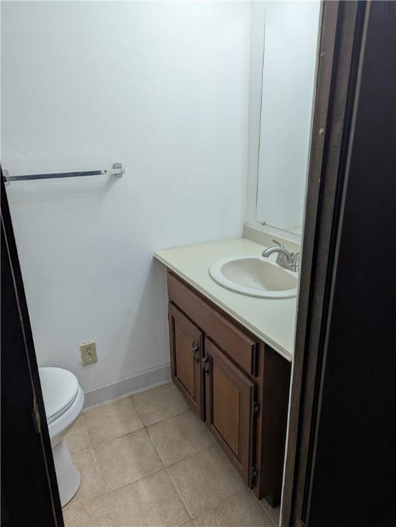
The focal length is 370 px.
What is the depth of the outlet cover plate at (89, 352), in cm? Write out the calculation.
Edges: (88, 342), (88, 365)
True size ≈ 11.7 cm
Apparent size = 365 - 342 = 23 px
Depth = focal length × true size / apparent size = 370 × 11.7 / 23 = 188.2 cm
